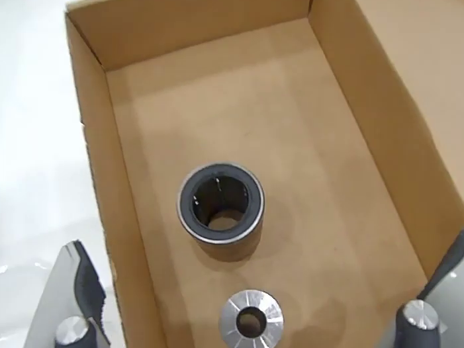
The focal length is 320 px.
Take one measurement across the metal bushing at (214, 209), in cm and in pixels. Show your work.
Physical size ≈ 4.9 cm
Edge pixels: (177, 204), (262, 217)
Apparent size = √((262 - 177)² + (217 - 204)²) = 86 px
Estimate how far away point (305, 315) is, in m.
0.228
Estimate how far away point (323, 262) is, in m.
0.238
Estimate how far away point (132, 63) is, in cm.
28.7
